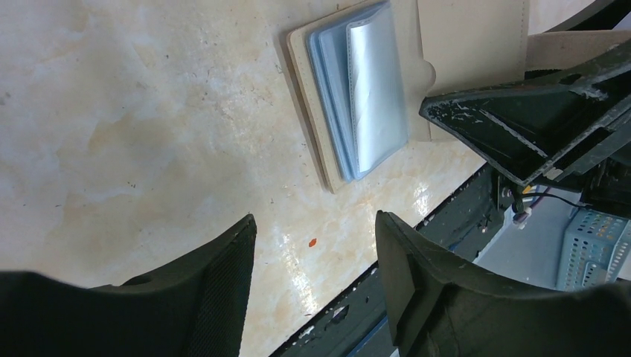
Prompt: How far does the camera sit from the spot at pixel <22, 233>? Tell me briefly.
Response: Its depth is about 4.8 in.

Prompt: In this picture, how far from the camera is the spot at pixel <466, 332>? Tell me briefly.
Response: 2.4 in from the camera.

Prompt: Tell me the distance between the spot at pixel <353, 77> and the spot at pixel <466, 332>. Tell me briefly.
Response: That's roughly 5.9 in.

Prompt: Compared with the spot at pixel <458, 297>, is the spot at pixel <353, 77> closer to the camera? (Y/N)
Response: N

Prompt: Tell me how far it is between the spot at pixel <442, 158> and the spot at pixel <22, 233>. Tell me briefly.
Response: My estimate is 11.6 in.

